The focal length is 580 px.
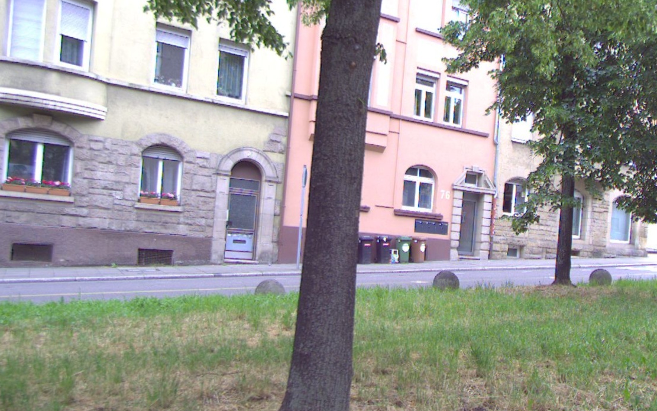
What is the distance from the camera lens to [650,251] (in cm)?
2696

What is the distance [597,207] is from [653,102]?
18038 millimetres

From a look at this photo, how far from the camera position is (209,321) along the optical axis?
6.37 m

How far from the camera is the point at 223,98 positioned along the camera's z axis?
18298 millimetres

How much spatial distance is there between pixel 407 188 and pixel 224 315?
758 inches

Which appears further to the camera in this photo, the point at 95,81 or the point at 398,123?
the point at 398,123

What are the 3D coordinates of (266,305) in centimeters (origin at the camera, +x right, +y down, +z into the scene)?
(-76, 119, 725)

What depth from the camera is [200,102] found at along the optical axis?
59.2 ft

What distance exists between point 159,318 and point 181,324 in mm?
438

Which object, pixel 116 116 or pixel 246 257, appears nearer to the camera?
pixel 116 116

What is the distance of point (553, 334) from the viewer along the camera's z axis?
6.02 meters

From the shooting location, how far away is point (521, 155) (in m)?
23.7

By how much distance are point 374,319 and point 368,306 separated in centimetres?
74

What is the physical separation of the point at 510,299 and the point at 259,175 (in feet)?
39.4

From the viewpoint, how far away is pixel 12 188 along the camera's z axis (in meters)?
15.9

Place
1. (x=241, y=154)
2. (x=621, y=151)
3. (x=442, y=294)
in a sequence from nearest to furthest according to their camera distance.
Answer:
1. (x=442, y=294)
2. (x=621, y=151)
3. (x=241, y=154)

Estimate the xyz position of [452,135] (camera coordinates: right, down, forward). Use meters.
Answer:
(4.78, -2.60, 22.18)

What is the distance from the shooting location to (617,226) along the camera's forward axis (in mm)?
27390

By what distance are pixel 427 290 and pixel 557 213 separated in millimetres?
3700

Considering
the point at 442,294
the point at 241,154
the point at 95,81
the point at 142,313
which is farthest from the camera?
the point at 241,154

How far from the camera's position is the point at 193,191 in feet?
58.8

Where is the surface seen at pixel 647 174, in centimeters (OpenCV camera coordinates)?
(636, -61, 1115)
